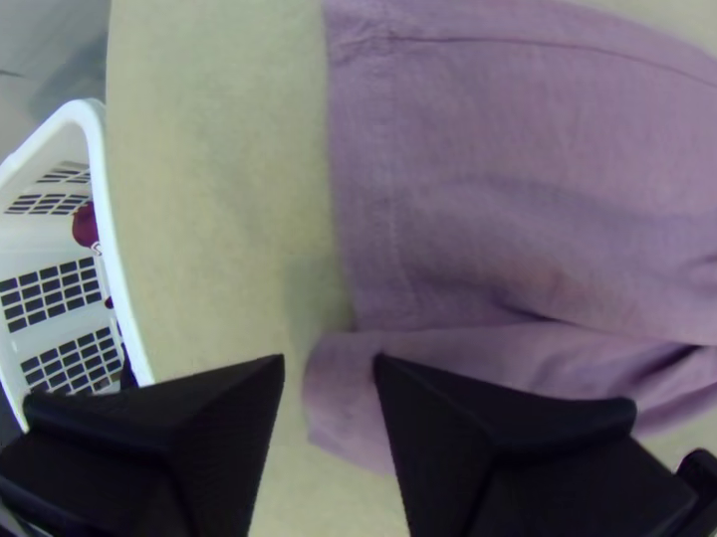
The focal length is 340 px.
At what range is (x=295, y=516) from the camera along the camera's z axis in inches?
6.82

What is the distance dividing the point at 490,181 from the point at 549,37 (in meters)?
0.07

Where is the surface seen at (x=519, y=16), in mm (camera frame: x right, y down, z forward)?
(67, -100, 98)

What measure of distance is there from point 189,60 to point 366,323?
0.15 metres

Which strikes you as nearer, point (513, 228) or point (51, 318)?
point (513, 228)

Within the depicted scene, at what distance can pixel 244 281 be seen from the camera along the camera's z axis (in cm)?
14.6

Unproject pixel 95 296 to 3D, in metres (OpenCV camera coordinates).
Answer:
(-0.446, 0.047, 0.458)

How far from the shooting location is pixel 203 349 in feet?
0.52

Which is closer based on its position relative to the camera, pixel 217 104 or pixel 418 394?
pixel 418 394

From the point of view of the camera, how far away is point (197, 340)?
0.523 ft

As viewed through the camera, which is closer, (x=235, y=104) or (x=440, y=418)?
(x=440, y=418)

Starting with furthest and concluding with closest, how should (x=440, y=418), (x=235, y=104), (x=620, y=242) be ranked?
(x=235, y=104) > (x=620, y=242) > (x=440, y=418)

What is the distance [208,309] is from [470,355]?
0.12m

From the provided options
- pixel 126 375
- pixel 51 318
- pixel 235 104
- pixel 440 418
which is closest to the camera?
pixel 440 418

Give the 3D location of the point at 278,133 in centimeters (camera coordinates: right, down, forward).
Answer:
(-3.2, -5.5, 12.9)

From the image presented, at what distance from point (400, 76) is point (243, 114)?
67 mm

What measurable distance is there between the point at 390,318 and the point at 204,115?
121 mm

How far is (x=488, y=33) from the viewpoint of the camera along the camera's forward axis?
10.3cm

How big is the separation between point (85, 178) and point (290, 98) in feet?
0.97

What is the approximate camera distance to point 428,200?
120 mm

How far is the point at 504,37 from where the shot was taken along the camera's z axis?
0.334 ft

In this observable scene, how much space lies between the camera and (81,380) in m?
0.41

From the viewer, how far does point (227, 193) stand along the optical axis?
0.458 feet
